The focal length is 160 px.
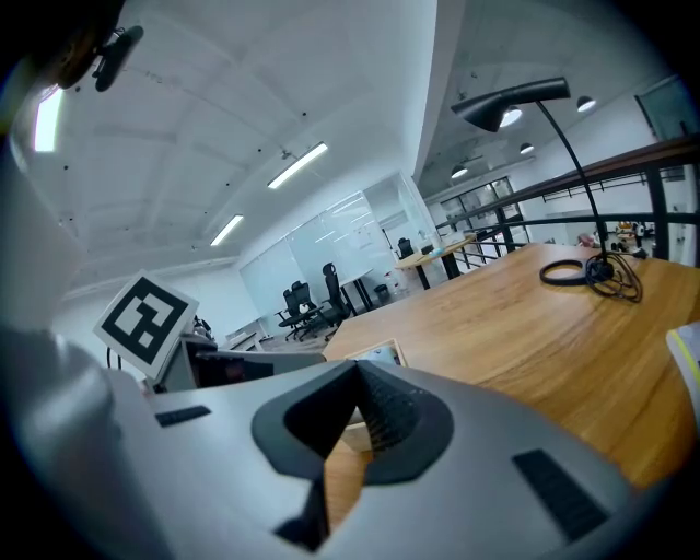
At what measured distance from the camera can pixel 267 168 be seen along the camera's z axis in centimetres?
280.9

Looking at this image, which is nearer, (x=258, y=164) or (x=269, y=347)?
(x=258, y=164)

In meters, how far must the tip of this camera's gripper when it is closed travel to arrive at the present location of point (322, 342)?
2.935

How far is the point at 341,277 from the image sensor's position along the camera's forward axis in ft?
12.519

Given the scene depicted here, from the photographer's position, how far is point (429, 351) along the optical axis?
1.107 ft

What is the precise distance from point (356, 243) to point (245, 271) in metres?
3.603

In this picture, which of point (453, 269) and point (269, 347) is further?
point (269, 347)

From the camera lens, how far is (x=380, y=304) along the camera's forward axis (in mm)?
3329

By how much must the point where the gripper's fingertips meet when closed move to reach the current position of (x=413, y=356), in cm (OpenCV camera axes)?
(14.3, 12.4, 24.4)

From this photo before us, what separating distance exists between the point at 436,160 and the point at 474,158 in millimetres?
1223

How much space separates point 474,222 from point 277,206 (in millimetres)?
6792

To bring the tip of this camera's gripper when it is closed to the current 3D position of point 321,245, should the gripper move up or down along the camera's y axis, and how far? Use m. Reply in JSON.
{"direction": "up", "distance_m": 0.841}

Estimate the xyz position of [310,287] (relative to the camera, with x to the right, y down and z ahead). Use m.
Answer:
(-1.135, 0.203, 4.108)

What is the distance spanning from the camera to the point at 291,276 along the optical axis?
4187 mm

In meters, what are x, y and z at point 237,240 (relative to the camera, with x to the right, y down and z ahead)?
(-3.625, -1.211, 4.449)

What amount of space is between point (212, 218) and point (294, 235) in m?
2.231

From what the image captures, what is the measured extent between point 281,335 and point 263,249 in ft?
8.227

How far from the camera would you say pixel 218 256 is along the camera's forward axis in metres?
4.050

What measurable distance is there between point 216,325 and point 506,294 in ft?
17.807

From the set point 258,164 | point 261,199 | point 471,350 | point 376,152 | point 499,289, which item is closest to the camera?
point 471,350

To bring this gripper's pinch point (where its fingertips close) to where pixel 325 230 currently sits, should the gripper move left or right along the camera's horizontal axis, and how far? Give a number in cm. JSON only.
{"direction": "left", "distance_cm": 67.2}

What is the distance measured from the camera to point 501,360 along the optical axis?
0.210m

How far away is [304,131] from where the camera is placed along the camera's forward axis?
2363 mm

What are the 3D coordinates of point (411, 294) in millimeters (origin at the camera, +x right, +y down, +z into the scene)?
(1079, 298, 3045)

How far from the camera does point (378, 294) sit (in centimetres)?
347.6

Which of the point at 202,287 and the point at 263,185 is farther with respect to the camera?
the point at 202,287

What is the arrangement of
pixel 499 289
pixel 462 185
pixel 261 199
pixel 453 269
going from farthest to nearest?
pixel 462 185 > pixel 261 199 > pixel 453 269 > pixel 499 289
